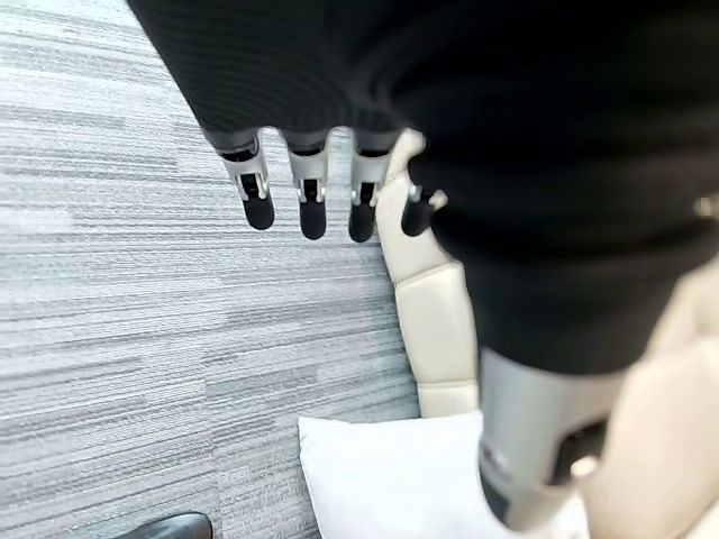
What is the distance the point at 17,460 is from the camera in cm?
40.5

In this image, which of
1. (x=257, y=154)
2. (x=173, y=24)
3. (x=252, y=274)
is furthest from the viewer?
(x=252, y=274)

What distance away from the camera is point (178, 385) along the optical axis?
1.634ft

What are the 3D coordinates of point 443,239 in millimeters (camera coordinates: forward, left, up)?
(66, -14, 9)

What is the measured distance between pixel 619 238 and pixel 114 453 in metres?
0.576

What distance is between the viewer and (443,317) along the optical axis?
0.628m

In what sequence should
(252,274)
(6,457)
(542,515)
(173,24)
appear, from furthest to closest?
(252,274) → (6,457) → (542,515) → (173,24)

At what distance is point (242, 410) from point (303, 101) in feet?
1.744

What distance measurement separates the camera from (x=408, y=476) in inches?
18.26

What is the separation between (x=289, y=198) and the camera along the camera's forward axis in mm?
653

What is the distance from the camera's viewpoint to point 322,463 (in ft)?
1.816

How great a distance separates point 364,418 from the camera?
24.10 inches

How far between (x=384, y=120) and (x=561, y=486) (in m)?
0.088

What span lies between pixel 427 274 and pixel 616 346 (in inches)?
23.32

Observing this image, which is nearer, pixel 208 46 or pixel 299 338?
pixel 208 46

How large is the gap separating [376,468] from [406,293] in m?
0.314

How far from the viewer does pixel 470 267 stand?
6.3cm

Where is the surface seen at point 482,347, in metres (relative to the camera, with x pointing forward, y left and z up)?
(0.070, -0.023, -0.012)

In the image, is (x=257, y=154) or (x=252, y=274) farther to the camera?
(x=252, y=274)

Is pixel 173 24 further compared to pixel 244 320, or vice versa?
pixel 244 320

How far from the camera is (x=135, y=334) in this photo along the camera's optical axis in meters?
0.489

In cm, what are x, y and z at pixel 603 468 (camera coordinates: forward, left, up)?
(40.4, -27.2, -20.6)

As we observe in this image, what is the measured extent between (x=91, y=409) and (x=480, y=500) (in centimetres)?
48.9
